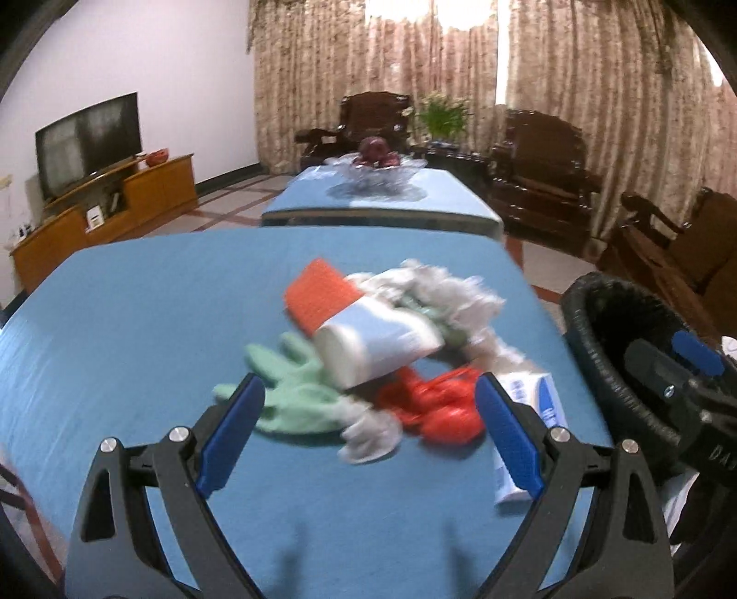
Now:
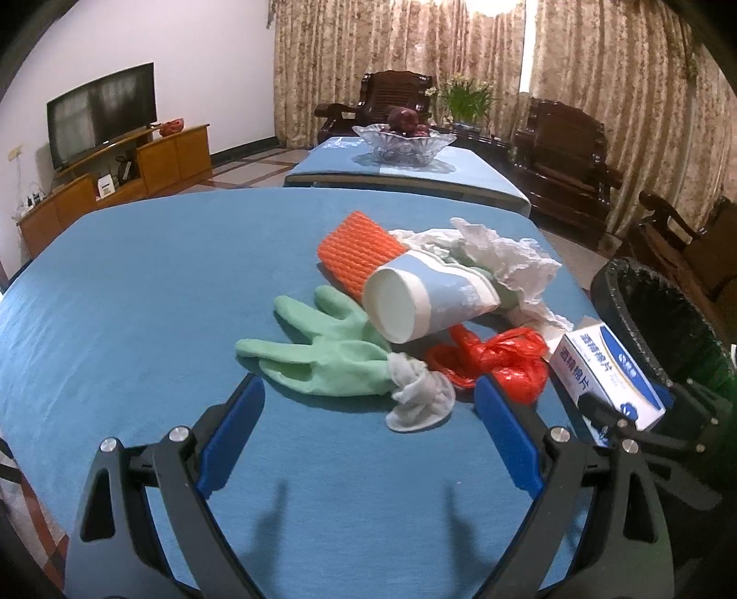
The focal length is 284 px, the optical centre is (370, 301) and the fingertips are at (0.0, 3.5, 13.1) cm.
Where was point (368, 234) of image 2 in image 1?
[328, 280]
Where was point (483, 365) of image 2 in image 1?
[424, 404]
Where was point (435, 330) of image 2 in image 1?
[379, 375]
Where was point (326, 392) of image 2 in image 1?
[285, 431]
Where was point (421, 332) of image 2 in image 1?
[365, 379]
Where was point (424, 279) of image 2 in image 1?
[364, 332]
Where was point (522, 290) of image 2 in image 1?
[468, 328]
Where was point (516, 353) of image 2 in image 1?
[454, 392]
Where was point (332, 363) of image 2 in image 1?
[291, 406]
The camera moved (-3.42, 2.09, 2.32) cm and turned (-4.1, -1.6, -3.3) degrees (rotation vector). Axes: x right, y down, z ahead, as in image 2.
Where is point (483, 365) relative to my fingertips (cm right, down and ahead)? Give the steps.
In image 1: (424, 404)
Lens distortion: too large to triangulate
Estimated depth ~ 17.3 cm
Right of the camera ~ 7.4 cm
Down from the camera ~ 4.2 cm
Offset = (right, down, depth) - fingertips = (7.4, 4.2, 17.3) - (0.0, 3.5, 13.1) = (7.4, 0.7, 4.2) cm
Between the fingers? no
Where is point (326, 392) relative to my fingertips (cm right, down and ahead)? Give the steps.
In image 1: (285, 431)
Lens distortion: too large to triangulate
Estimated depth ~ 17.7 cm
Right of the camera ~ -2.9 cm
Down from the camera ~ 5.9 cm
Offset = (right, down, depth) - fingertips = (-2.9, 5.9, 17.7) - (0.0, 3.5, 13.1) = (-2.9, 2.4, 4.6) cm
Between the fingers? no
